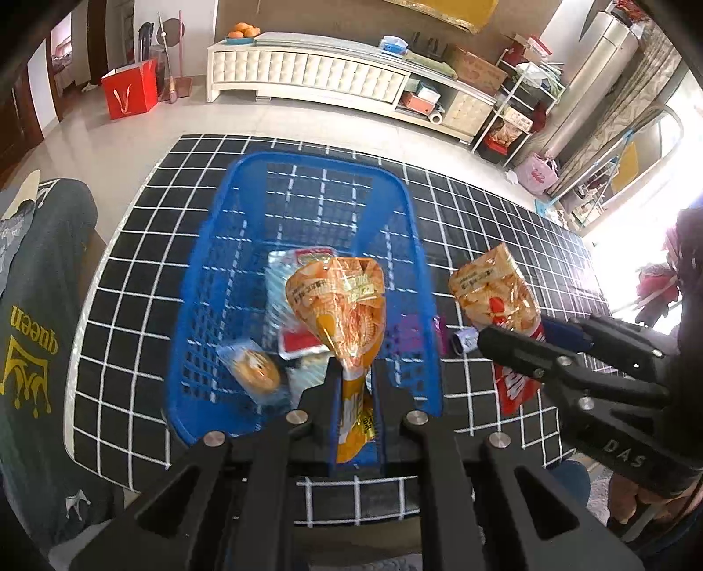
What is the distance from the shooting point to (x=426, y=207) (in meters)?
0.440

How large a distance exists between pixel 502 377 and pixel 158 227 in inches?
16.33

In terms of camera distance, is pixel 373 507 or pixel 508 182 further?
pixel 508 182

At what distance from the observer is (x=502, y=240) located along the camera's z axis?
466mm

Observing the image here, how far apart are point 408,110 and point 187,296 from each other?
170.7 cm

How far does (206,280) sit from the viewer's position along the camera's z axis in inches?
7.00

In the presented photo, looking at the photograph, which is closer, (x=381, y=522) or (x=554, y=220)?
(x=381, y=522)

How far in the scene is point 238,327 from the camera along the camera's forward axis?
0.272 metres

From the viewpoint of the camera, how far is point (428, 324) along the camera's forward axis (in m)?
0.190

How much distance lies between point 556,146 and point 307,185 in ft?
6.441

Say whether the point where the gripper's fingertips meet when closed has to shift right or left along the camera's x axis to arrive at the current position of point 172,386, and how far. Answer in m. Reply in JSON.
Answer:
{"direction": "left", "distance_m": 0.107}

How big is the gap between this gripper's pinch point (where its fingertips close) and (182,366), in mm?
104

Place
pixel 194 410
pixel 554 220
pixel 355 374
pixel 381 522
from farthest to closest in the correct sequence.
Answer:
pixel 554 220 → pixel 381 522 → pixel 194 410 → pixel 355 374

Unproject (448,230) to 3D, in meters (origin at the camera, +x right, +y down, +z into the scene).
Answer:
(0.157, -0.108, 0.429)

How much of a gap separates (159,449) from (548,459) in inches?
20.89

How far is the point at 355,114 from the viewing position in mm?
1338

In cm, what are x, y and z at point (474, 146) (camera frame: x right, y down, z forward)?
(80.0, -100.1, 149.3)

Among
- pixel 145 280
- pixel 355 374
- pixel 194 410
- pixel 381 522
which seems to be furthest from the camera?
pixel 145 280

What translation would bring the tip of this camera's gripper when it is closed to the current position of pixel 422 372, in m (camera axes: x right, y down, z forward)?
(0.046, 0.020, 0.049)

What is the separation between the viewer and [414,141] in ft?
4.455

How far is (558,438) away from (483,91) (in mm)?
1790

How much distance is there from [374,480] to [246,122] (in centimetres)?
149.7

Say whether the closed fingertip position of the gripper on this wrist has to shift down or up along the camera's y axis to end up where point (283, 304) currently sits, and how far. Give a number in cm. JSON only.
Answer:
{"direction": "up", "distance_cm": 2.6}

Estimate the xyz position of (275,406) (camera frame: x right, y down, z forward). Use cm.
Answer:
(-7.8, 10.8, 23.7)

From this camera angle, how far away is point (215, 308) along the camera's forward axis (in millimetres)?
205

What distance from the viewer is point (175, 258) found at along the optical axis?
28.4 cm

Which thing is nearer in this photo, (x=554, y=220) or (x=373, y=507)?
(x=373, y=507)
